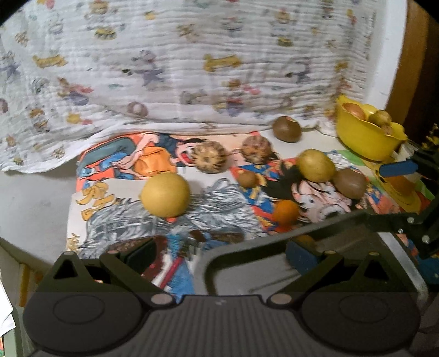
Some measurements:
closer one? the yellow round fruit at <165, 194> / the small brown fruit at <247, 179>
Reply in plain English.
The yellow round fruit is nearer.
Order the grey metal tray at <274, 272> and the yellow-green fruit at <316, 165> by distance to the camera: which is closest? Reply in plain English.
The grey metal tray sits closer.
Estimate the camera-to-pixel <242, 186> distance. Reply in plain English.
That's 30.2 centimeters.
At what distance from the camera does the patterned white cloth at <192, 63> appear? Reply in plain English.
Depth: 28.2 centimeters.
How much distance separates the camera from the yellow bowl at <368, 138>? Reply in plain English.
35.0 centimeters, roughly.
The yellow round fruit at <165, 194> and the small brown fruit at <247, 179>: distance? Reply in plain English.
roughly 12.4 centimeters
